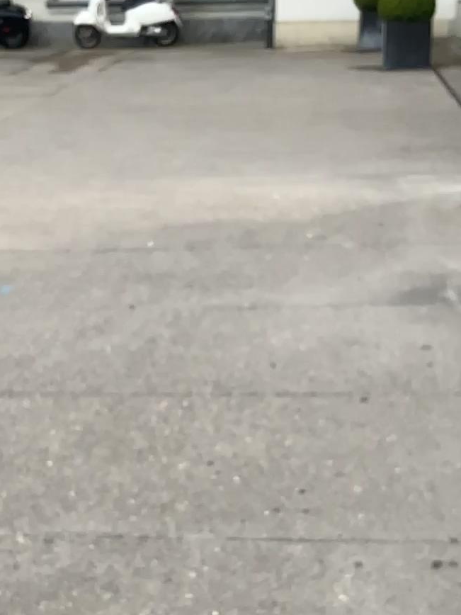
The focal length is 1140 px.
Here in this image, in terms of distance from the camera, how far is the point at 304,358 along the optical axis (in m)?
4.64

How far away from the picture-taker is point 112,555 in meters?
3.12

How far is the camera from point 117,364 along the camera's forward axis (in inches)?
183

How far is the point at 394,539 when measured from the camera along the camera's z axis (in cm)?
317

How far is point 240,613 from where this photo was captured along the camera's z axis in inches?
111

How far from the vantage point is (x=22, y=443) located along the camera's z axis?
3911 mm
